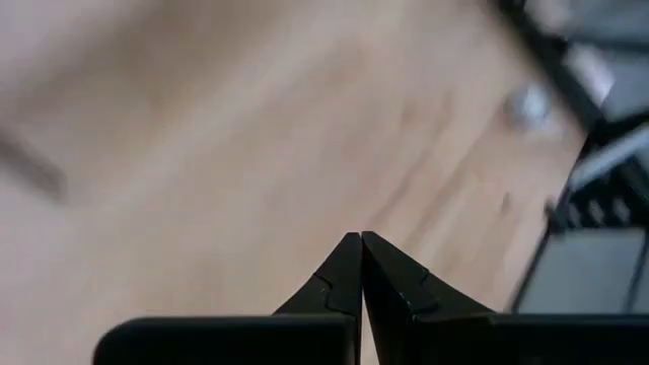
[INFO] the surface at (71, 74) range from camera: 28.8 cm
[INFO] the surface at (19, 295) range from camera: 24.7 cm
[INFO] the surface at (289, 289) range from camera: 33.4 cm
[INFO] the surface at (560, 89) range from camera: 60.3 cm
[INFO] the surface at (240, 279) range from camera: 31.6 cm
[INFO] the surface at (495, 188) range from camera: 49.1 cm
